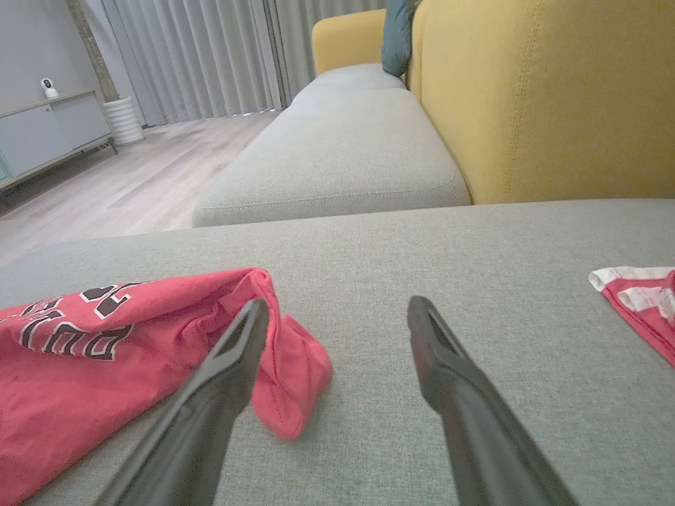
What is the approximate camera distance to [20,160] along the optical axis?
6.890ft

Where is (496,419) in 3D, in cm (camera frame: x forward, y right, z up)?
(6.5, 3.1, -3.3)

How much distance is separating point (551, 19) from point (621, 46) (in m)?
0.096

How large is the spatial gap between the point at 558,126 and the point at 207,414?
1.956 ft

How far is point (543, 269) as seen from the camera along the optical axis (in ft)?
1.040

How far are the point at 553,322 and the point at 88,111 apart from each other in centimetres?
337.4

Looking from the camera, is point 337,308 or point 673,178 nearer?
point 337,308

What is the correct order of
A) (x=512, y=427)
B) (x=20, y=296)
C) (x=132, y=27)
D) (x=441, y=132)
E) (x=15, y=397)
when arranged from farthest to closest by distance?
(x=132, y=27) > (x=441, y=132) > (x=20, y=296) > (x=15, y=397) > (x=512, y=427)

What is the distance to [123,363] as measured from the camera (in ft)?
0.812

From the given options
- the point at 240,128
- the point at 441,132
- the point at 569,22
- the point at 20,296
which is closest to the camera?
the point at 20,296

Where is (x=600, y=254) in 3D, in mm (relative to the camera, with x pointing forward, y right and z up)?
(329, 250, -2)

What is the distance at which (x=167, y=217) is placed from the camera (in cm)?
158.6

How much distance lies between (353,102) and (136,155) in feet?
7.434

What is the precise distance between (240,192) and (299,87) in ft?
10.846

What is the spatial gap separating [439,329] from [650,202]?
0.525m

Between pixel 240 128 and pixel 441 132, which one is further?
pixel 240 128

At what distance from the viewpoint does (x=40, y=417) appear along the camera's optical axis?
0.709 feet

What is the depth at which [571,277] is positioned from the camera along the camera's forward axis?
0.303 metres

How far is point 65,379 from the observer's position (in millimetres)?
238

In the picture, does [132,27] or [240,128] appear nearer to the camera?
[240,128]

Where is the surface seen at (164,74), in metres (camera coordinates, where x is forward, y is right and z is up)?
(3.651, -1.788, 1.837)

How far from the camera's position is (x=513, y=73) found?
0.509 metres

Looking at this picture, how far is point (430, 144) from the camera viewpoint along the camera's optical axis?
0.806 metres
